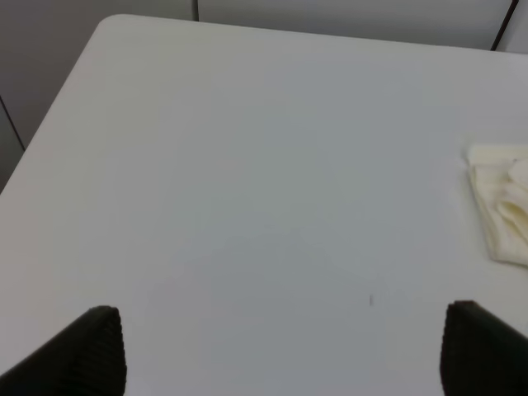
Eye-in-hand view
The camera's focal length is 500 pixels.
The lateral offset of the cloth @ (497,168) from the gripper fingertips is 21.8cm to the right.
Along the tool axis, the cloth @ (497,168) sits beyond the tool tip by 35.5cm.
